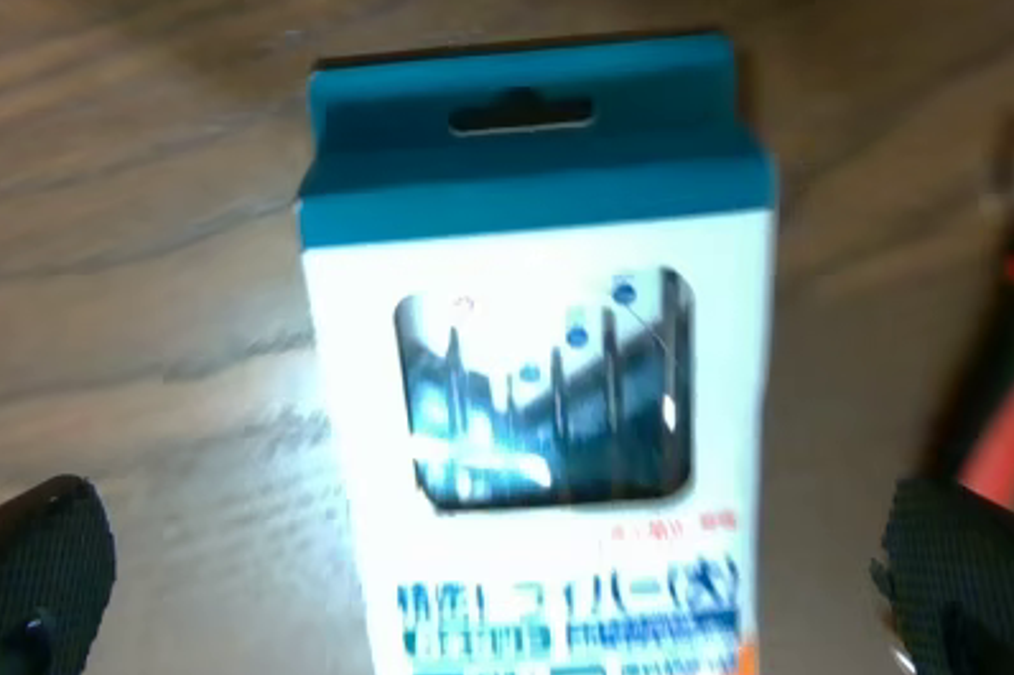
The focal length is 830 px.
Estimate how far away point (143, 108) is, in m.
0.146
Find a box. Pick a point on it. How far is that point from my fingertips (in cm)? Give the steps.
Where the fingertips would meet: pixel (479, 544), depth: about 9.5 cm
Box: pixel (536, 205), depth: about 13.0 cm
Ahead = object depth - fingertip depth = 13.0 - 9.5 = 3.5 cm
Right of the fingertips: about 0.9 cm
Down from the fingertips: about -4.0 cm
Total distance = sqrt(ahead^2 + right^2 + down^2) = sqrt(3.5^2 + 0.9^2 + (-4.0)^2) = 5.4 cm
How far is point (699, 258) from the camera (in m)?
0.132
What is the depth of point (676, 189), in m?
0.130
